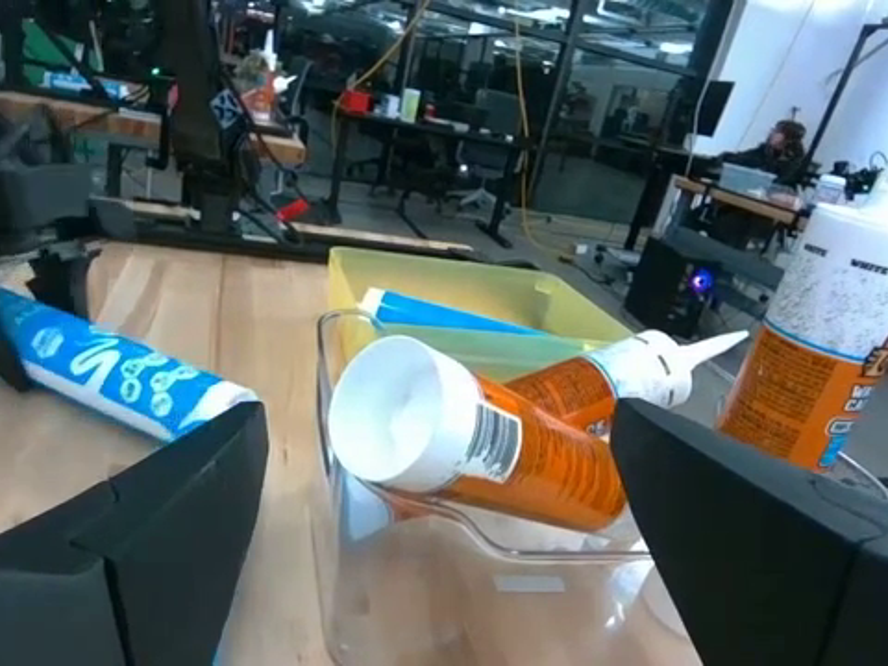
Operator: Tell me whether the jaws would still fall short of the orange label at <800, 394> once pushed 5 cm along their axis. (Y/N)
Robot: Y
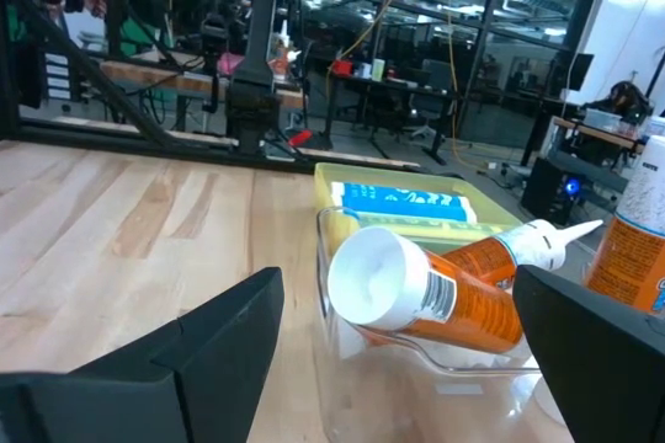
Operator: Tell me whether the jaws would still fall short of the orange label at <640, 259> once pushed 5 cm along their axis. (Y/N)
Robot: Y
